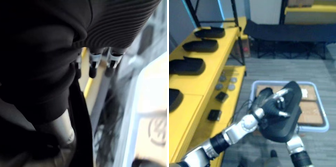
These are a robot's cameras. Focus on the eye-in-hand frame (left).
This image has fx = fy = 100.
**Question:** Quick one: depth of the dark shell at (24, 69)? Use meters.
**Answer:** about 0.057 m

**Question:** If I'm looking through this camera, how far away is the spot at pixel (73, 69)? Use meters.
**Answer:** about 0.080 m

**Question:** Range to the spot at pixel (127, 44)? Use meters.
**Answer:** about 0.096 m

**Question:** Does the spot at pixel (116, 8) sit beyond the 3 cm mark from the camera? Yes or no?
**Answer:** yes

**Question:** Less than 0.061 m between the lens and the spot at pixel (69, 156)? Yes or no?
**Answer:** no

